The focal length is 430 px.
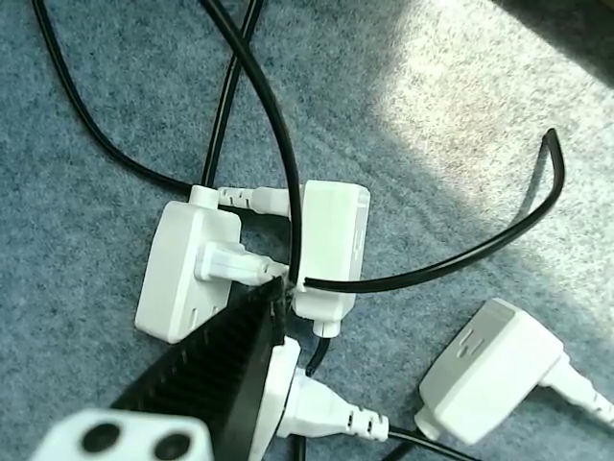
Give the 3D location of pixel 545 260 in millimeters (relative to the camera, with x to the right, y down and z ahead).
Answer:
(92, 11, 168)

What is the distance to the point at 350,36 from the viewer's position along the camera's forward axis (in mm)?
167

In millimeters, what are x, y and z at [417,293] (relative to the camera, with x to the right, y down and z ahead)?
(44, 25, 173)

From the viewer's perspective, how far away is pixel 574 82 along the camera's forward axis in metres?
0.16

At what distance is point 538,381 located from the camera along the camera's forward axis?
0.14 meters

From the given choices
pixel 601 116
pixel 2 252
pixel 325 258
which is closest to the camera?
pixel 325 258

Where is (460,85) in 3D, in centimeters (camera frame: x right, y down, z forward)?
(5.9, -5.5, 16.6)

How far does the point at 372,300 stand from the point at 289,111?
8.2 cm

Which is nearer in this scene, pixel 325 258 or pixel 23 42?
pixel 325 258

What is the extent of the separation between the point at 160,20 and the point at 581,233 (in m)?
0.18

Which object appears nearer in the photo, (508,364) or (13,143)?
(508,364)

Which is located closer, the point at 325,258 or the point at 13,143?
the point at 325,258

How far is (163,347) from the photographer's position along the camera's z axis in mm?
184

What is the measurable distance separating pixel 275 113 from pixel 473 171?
3.71 inches

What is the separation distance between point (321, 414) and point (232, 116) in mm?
117

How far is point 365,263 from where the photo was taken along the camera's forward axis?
0.569ft

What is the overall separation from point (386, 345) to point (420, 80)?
0.10m

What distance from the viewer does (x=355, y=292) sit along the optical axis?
0.14 meters

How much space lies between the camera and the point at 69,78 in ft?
0.58

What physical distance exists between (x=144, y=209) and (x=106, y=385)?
0.08 m

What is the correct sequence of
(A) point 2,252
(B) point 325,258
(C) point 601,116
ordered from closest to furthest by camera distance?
(B) point 325,258 → (C) point 601,116 → (A) point 2,252

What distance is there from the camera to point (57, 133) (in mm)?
180

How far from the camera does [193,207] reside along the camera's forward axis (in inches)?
5.92
